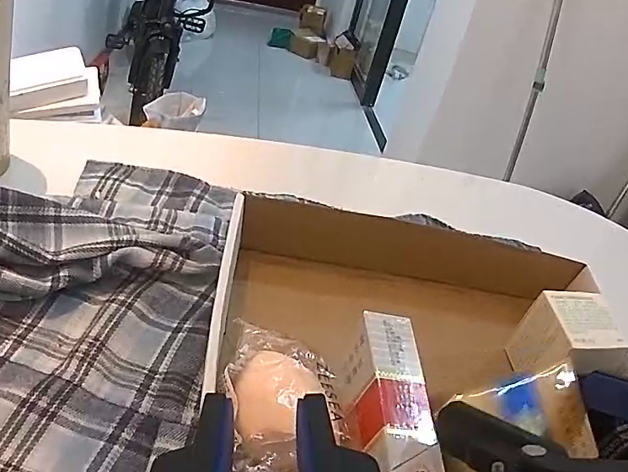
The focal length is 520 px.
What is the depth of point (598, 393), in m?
0.200
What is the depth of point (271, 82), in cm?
253.0
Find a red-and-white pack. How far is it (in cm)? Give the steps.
Location: (394, 397)
Opposite edges: (351, 418), (429, 401)
Size in pixels = √((429 − 351)² + (418 − 401)²) = 80 px
Actual size ≈ 3.1 cm
Depth = focal length × actual size ÷ size in pixels = 520 × 3.1 ÷ 80 = 20.1 cm
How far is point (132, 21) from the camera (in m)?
2.639
